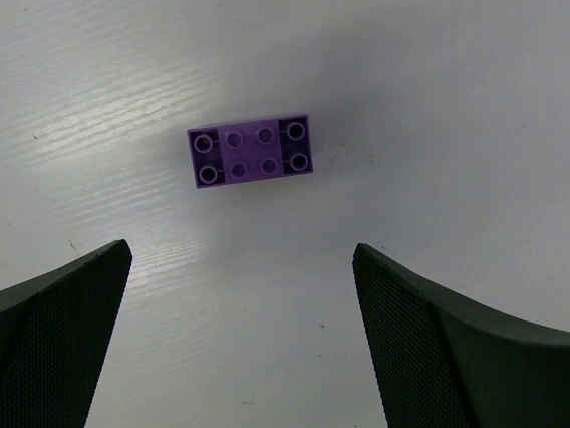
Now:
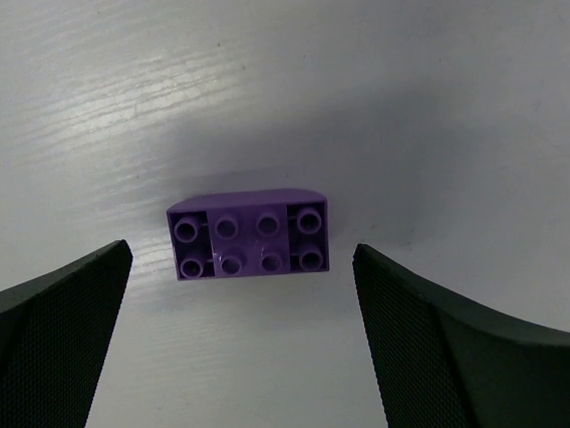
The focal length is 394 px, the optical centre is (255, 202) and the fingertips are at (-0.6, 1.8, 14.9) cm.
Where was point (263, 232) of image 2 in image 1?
[262, 141]
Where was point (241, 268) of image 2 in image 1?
[246, 172]
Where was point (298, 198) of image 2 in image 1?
[286, 115]
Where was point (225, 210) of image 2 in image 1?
[232, 126]
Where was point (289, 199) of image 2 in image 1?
[279, 116]
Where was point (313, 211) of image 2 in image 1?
[298, 122]
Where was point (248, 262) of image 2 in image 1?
[252, 166]
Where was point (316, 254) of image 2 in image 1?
[303, 156]
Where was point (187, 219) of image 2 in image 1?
[203, 134]
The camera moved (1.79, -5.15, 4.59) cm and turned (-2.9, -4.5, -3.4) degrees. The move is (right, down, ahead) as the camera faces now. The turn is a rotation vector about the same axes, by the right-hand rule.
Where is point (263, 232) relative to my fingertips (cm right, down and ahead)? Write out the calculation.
Same point in image 1: (262, 141)
Lens distortion: small
Without the rotation = (262, 141) rotated by (2.9, 4.5, 3.4) degrees = (298, 122)
Shift in y = 122 - 232 = -110 px
Pixels from centre = 122 - 202 = -80 px
Depth = (focal length * move down - pixels from centre * move ahead) / shift = (394 * (-5.15) - (-80) * 4.59) / (-110) = (-2029.1 - (-367.2)) / (-110) = -1661.9 / (-110) = 15.1 cm
Right of the camera = (x - centre x) * depth / focal length = (263 - 255) * 15.1 / 394 = 0.3 cm
Down from the camera = (y - centre y) * depth / focal length = (232 - 202) * 15.1 / 394 = 1.1 cm
Offset = (right, down, depth) - fingertips = (0.3, 1.1, 15.1) - (-0.6, 1.8, 14.9) = (0.9, -0.7, 0.2) cm
Is that point where the fingertips would close? maybe
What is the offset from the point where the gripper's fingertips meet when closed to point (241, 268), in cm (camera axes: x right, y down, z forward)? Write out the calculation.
Same point in image 1: (246, 172)
Lens distortion: small
Without the rotation = (246, 172) rotated by (2.9, 4.5, 3.4) degrees = (279, 152)
Shift in y = 152 - 268 = -116 px
Pixels from centre = 152 - 202 = -50 px
Depth = (focal length * move down - pixels from centre * move ahead) / shift = (394 * (-5.15) - (-50) * 4.59) / (-116) = (-2029.1 - (-229.5)) / (-116) = -1799.6 / (-116) = 15.5 cm
Right of the camera = (x - centre x) * depth / focal length = (241 - 255) * 15.5 / 394 = -0.6 cm
Down from the camera = (y - centre y) * depth / focal length = (268 - 202) * 15.5 / 394 = 2.6 cm
Offset = (right, down, depth) - fingertips = (-0.6, 2.6, 15.5) - (-0.6, 1.8, 14.9) = (0.0, 0.8, 0.6) cm
Is that point where the fingertips would close? yes
